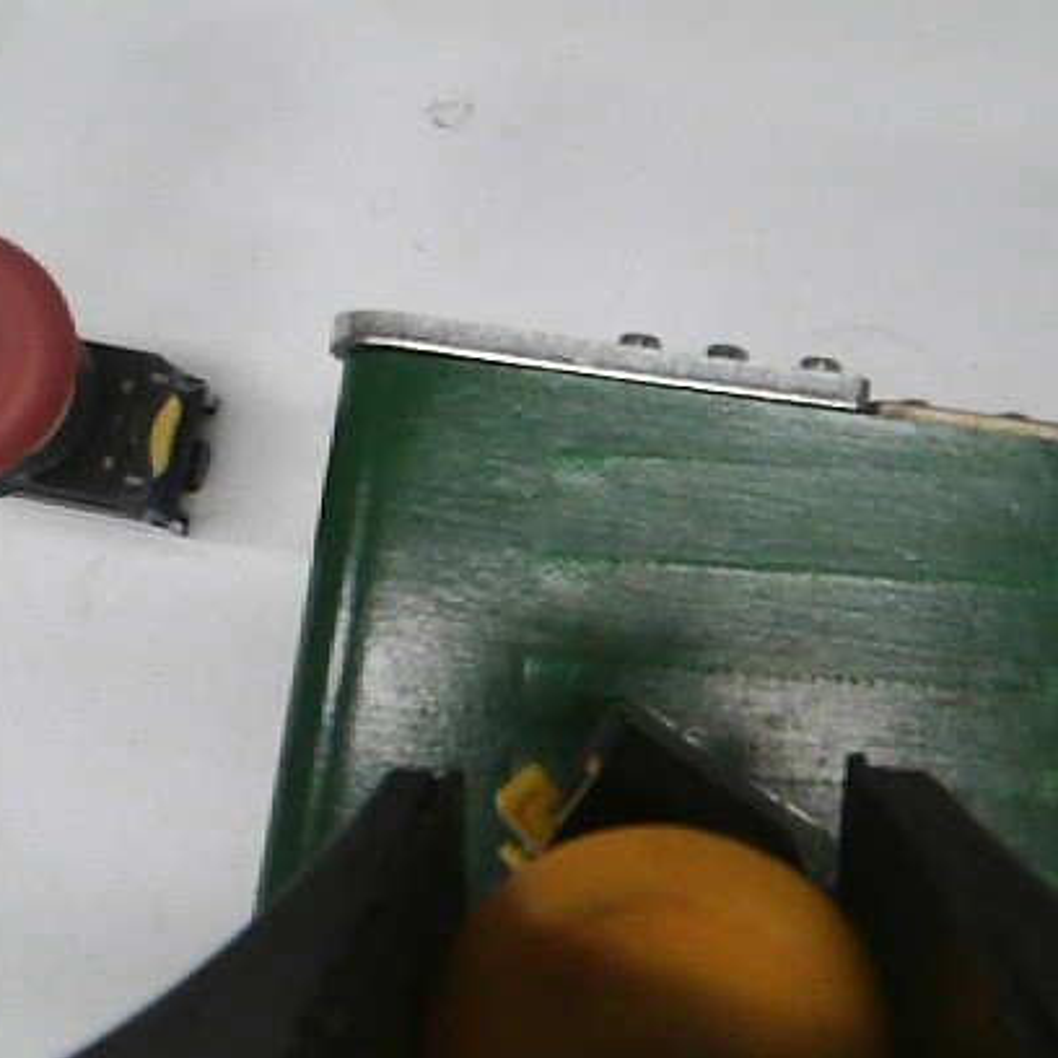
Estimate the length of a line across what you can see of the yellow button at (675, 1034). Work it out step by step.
Actual size ≈ 3.8 cm
Edges: (434, 1034), (885, 1034)
Size in pixels = 885 - 434 = 451 px
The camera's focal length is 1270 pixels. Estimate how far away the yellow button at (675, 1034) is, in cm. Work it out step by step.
Depth = focal length × actual size / size in pixels = 1270 × 3.8 / 451 = 10.7 cm
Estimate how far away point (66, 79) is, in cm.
26.4
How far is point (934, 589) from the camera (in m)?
0.187
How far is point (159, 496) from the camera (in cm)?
22.6
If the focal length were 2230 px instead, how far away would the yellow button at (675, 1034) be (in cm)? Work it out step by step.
Depth = focal length × actual size / size in pixels = 2230 × 3.8 / 451 = 18.8 cm
